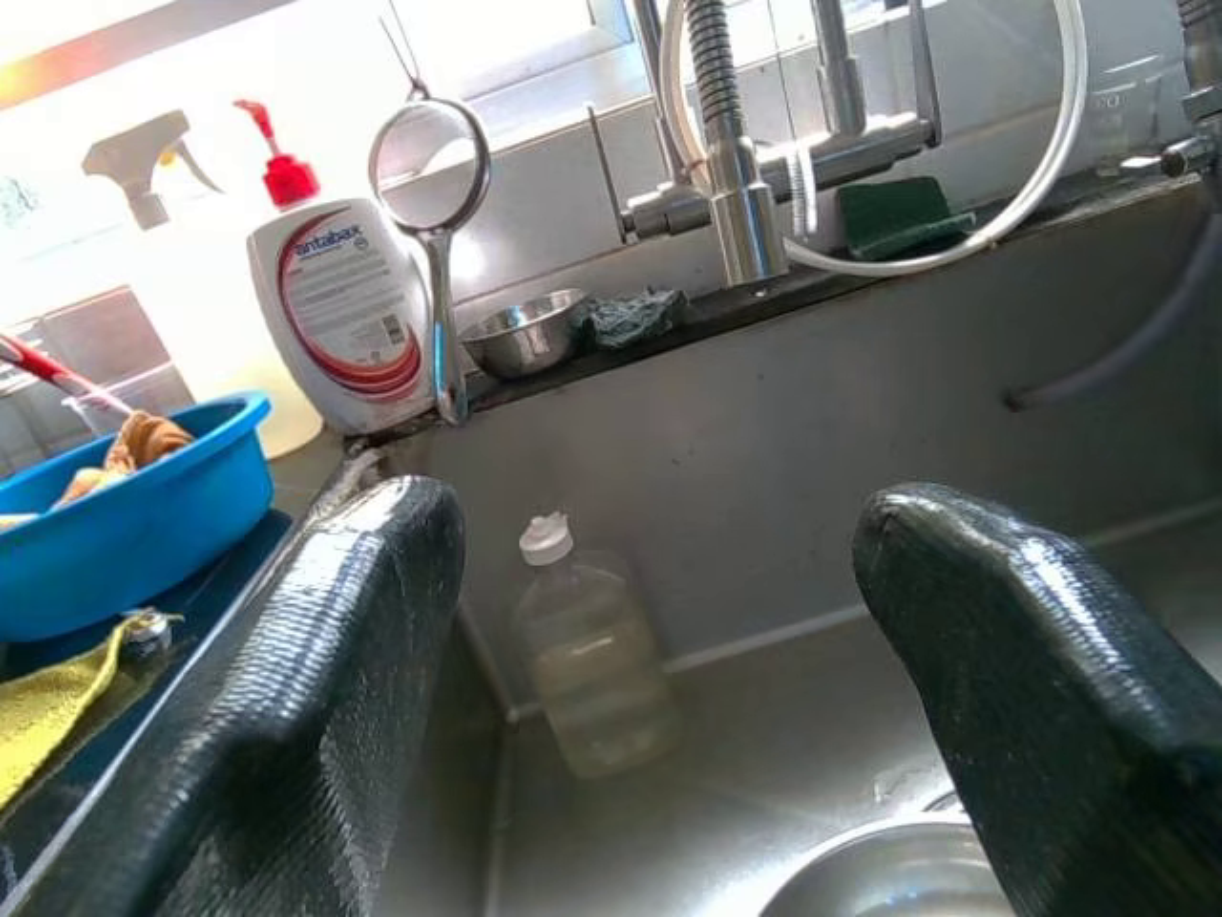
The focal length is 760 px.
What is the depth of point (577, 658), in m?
0.447
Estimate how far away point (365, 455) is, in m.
0.439
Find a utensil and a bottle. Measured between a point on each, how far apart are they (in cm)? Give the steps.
Utensil: at (520, 342), depth ≈ 44.6 cm
Bottle: at (583, 631), depth ≈ 44.3 cm
Offset across the image ≈ 17.4 cm
Depth offset = 44.6 − 44.3 = 0.3 cm
Straight-line distance = √(offset across the image² + depth offset²) = √(17.4² + 0.3²) = 17.4 cm
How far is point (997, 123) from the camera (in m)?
0.472
